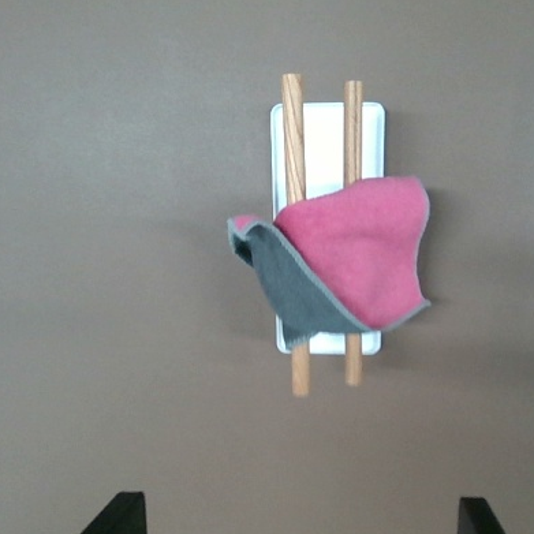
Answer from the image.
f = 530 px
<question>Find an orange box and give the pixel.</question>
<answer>I can't tell, because I don't see any orange box.</answer>
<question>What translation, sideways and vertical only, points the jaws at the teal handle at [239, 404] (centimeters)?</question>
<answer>I'd need a view that shows the teal handle, and this one doesn't.</answer>
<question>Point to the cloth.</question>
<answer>[361, 251]</answer>
